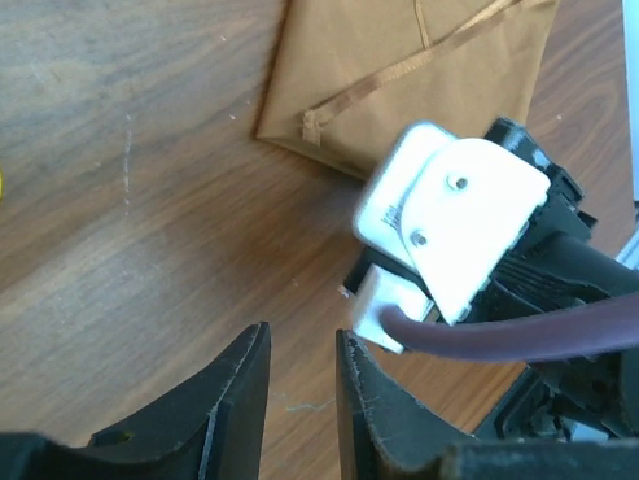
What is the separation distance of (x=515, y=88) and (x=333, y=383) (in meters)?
0.275

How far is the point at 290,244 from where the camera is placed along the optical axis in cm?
29.1

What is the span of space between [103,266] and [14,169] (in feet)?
0.175

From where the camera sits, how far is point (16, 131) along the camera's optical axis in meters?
0.201

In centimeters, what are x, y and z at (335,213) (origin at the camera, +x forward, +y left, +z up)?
(30.9, -1.0, 1.6)

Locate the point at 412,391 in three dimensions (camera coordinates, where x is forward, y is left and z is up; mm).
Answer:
(384, -72, -116)

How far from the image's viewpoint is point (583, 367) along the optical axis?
0.600 feet

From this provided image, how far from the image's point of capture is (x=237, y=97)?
25.8 cm

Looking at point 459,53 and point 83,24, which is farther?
point 459,53

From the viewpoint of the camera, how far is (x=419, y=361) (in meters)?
0.383

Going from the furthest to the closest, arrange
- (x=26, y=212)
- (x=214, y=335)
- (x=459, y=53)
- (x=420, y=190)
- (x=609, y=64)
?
(x=609, y=64), (x=459, y=53), (x=214, y=335), (x=26, y=212), (x=420, y=190)

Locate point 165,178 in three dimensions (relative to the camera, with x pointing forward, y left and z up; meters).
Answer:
(0.240, 0.073, 0.029)

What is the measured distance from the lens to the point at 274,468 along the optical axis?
30.7 centimetres

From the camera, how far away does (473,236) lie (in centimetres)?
15.1

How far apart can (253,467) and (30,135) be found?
16.3 cm

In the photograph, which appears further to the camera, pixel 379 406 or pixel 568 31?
pixel 568 31

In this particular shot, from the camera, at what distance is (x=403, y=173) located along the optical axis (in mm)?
152

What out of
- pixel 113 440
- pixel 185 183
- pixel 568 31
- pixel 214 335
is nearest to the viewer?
pixel 113 440

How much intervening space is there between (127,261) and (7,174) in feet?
0.198

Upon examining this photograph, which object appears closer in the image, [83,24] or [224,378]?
[224,378]

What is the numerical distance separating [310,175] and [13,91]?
150 mm

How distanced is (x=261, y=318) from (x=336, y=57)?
15.5 centimetres

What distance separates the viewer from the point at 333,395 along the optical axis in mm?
330
